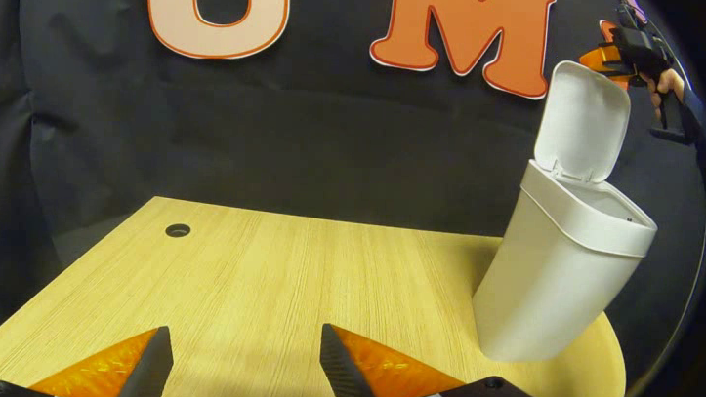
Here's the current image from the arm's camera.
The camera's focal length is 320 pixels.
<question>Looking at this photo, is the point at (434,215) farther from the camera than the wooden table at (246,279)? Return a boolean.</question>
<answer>True</answer>
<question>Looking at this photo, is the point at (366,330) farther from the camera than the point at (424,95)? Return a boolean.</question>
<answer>False</answer>
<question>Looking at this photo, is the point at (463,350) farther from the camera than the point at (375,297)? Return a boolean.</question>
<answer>False</answer>
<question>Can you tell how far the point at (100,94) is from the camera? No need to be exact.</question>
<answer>16 inches</answer>
